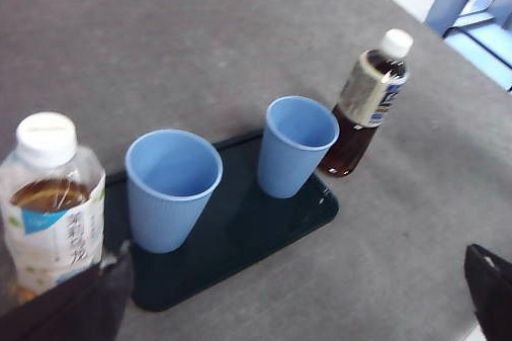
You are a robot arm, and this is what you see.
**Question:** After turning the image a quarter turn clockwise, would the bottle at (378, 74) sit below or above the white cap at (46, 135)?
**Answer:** below

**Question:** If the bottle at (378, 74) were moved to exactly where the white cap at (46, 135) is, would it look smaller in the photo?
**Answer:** no

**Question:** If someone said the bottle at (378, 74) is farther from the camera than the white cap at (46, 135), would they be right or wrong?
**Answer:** right

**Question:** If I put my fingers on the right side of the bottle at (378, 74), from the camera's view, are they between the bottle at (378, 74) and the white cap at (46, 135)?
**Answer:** no

